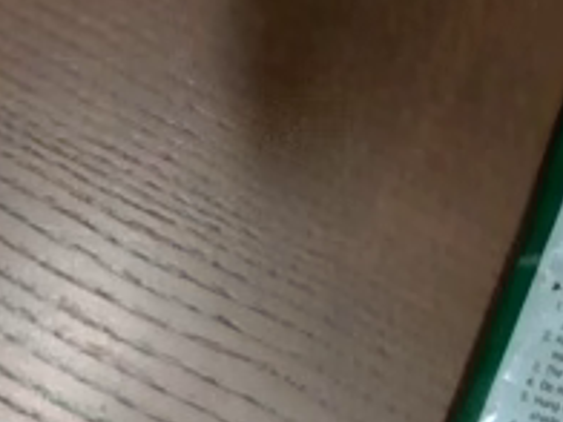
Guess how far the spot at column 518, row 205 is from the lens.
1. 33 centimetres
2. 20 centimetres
2
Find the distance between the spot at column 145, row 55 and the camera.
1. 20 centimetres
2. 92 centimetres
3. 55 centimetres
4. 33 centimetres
1
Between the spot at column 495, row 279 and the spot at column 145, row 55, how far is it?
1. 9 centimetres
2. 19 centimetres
1
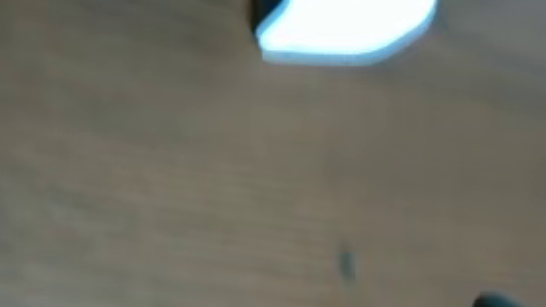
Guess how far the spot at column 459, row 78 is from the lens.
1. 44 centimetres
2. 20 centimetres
1
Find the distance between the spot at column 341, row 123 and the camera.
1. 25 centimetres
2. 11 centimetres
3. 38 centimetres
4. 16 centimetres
3
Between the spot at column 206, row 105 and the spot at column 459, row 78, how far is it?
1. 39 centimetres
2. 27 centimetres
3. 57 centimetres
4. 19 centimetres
4
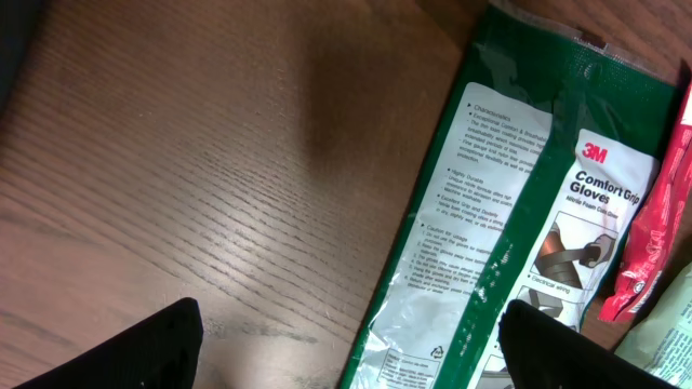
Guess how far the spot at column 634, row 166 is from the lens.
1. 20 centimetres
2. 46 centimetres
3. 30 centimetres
1
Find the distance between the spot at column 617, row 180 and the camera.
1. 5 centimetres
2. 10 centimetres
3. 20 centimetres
3
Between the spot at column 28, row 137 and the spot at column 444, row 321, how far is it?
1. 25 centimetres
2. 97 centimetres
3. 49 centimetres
1
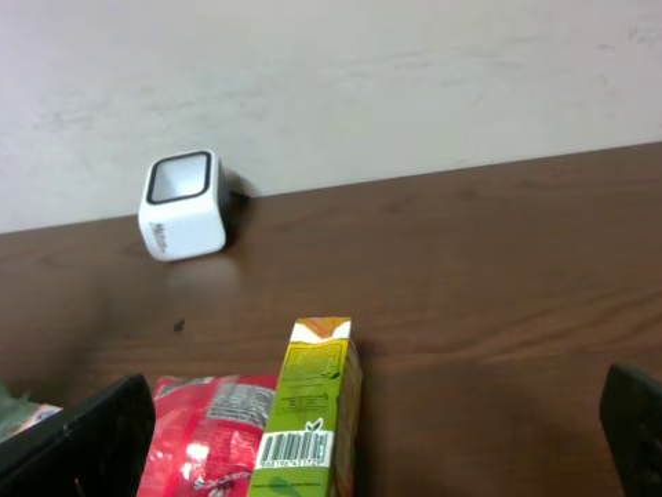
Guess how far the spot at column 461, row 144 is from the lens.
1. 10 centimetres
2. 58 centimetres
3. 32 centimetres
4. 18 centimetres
2
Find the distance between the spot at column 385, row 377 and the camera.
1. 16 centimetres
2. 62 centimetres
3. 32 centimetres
3
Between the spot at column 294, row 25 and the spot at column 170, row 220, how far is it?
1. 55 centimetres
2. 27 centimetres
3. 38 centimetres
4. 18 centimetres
2
